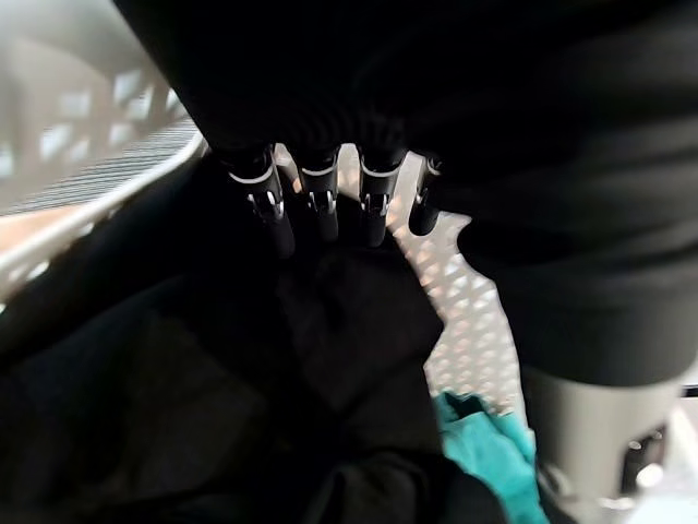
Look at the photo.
Between the spot at pixel (598, 377) and the spot at pixel (151, 451), the lens is nearest to the spot at pixel (598, 377).
The spot at pixel (555, 493) has a depth from the camera of 8.2 centimetres.
From where the picture was taken, the spot at pixel (603, 503) is about 7.6 centimetres away.
Looking through the camera, the spot at pixel (194, 360) is about 15.9 centimetres away.
Relative to the camera, the spot at pixel (332, 111) sits at a depth of 6.5 centimetres.
The photo places the spot at pixel (652, 158) at a depth of 4.3 centimetres.
The spot at pixel (652, 158) and the spot at pixel (332, 111) are 5.1 centimetres apart.
As the crow flies, the spot at pixel (151, 451) to the spot at pixel (194, 360) is 4.3 centimetres.
